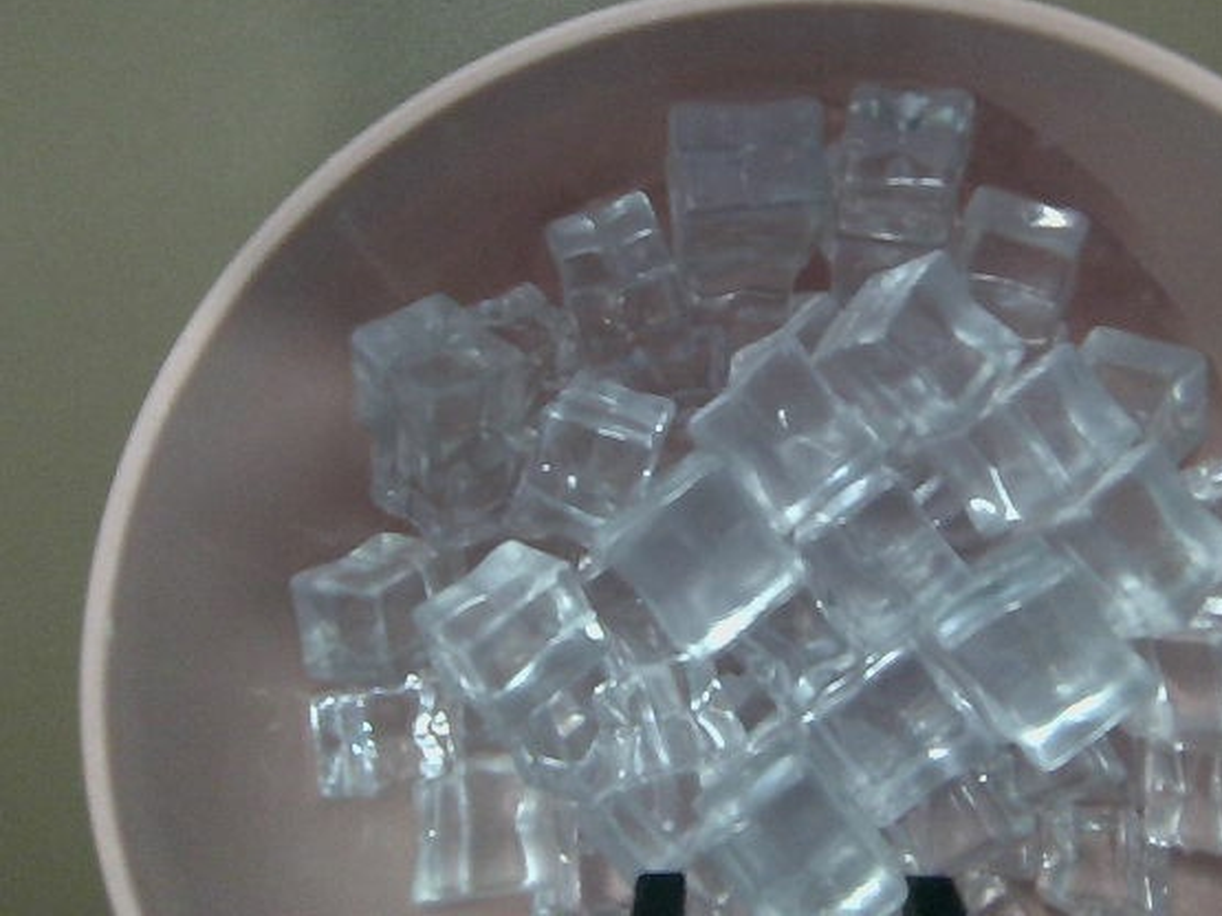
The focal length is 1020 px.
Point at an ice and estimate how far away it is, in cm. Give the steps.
Pixel: (1157, 377)
Edges: (1122, 331), (1206, 435)
Apparent size = √((1206 − 1122)² + (435 − 331)²) = 134 px
Real size ≈ 2.4 cm
Distance from the camera = focal length × real size ÷ apparent size = 1020 × 2.4 ÷ 134 = 18.3 cm
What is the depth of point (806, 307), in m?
0.178
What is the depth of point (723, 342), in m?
0.184
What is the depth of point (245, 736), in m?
0.169
